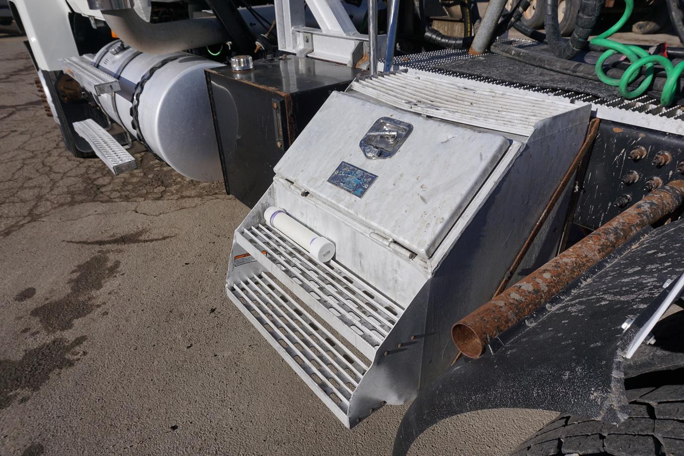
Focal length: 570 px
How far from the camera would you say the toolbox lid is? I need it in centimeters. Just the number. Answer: 150
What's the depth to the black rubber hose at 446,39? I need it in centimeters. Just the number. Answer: 253
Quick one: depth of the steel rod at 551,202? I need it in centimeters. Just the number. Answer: 161
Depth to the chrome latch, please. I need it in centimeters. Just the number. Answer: 157
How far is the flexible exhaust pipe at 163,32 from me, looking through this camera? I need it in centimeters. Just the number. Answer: 274
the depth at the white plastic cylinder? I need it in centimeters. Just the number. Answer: 168
